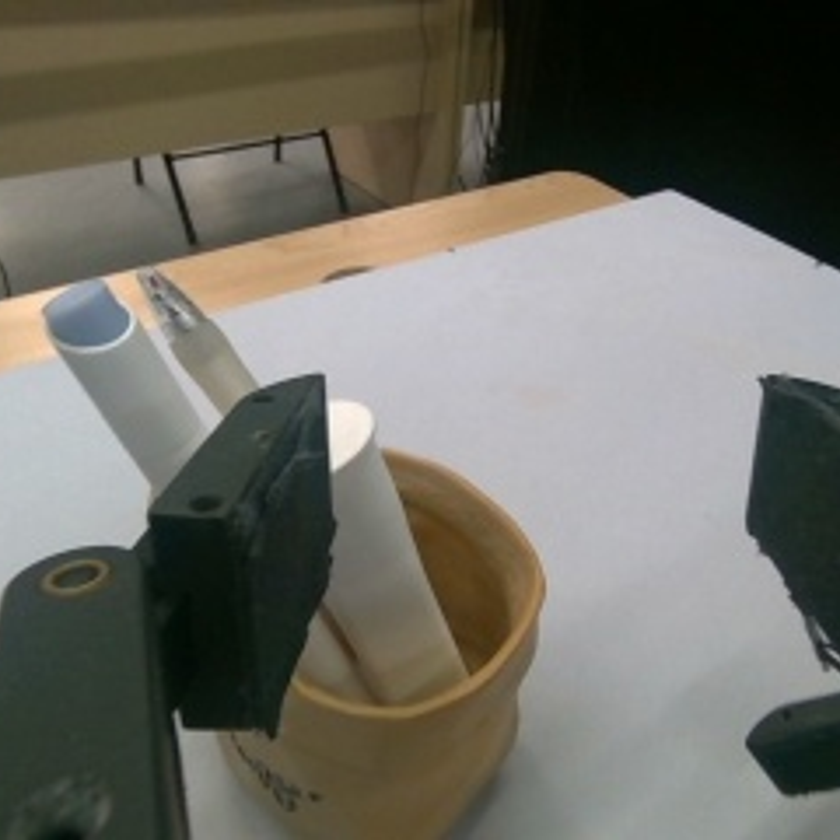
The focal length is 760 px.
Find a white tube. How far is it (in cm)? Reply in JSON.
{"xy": [96, 334], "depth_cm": 11.3}
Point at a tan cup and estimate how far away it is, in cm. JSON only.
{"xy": [369, 771], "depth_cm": 15.3}
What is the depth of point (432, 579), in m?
0.210
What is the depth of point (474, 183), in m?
1.918
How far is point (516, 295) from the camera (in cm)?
42.0
